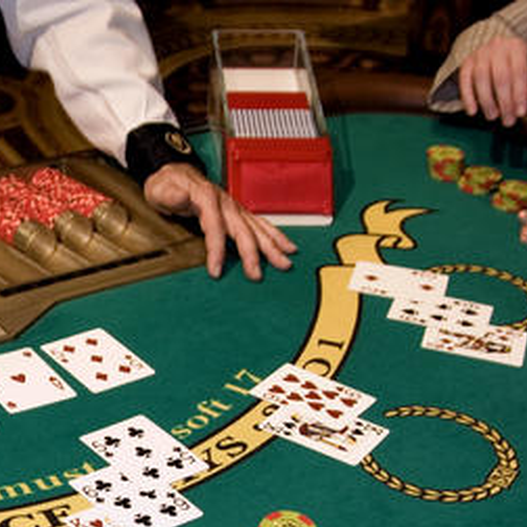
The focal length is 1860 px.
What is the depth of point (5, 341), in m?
1.453
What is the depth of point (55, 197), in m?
1.616
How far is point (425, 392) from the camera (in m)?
1.398
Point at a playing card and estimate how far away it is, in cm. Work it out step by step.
Location: (325, 433)
Edge pixels: (258, 423), (377, 444)
Size in the image = sqrt((377 - 258)^2 + (444 - 423)^2) = 121 px
True size: about 8.8 cm
Distance from the camera = focal length * true size / size in the image = 1860 * 8.8 / 121 = 135.3 cm
